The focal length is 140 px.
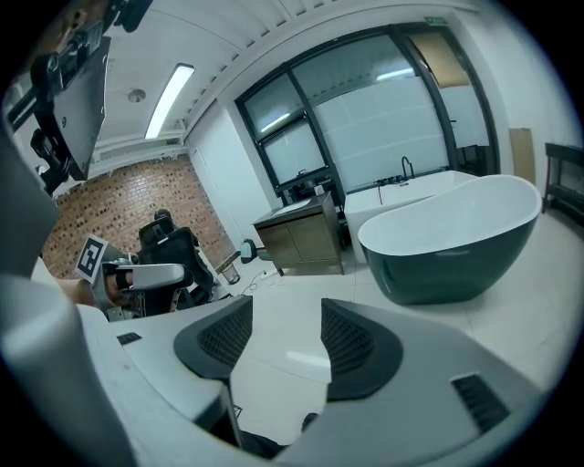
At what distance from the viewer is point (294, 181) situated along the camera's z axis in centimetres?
191.7

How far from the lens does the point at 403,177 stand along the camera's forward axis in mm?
1297

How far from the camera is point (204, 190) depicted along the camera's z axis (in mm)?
2411

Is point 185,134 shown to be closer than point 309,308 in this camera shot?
No

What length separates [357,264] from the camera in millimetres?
1308

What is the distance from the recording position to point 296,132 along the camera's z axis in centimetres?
162.1

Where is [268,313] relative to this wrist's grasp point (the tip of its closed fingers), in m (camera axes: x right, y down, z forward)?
(-0.184, 0.710, 1.068)

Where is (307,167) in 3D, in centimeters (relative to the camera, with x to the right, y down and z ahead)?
(24.7, -89.6, 180.3)

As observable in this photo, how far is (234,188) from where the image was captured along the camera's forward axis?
81.30 inches

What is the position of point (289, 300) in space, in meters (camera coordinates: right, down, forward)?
(0.005, 0.657, 1.238)

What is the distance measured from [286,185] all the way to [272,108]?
1167 millimetres

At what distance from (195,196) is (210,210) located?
0.387 m

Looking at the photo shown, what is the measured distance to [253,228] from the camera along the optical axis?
7.602 ft

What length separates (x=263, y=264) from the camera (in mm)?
2145

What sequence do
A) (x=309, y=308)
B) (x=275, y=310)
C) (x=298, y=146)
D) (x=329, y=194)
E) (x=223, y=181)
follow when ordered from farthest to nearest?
(x=223, y=181), (x=298, y=146), (x=329, y=194), (x=275, y=310), (x=309, y=308)

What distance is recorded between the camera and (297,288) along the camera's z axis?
135.1 cm

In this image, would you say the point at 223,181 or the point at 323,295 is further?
the point at 223,181

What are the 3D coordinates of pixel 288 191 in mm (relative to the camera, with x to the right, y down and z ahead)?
(-6, -631, 2082)

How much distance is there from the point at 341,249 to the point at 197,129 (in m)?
2.986

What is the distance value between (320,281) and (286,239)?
53.9cm

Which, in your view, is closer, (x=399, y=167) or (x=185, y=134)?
(x=399, y=167)

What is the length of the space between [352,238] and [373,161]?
1.056 m

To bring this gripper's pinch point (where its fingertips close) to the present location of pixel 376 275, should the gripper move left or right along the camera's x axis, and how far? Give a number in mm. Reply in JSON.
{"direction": "right", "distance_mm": 569}

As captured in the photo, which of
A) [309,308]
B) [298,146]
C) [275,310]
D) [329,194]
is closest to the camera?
[309,308]

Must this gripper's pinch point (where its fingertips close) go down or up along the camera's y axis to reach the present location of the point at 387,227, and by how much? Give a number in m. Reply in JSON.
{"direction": "up", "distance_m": 0.085}

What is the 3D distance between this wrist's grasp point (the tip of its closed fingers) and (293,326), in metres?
1.092

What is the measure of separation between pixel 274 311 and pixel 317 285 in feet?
1.555
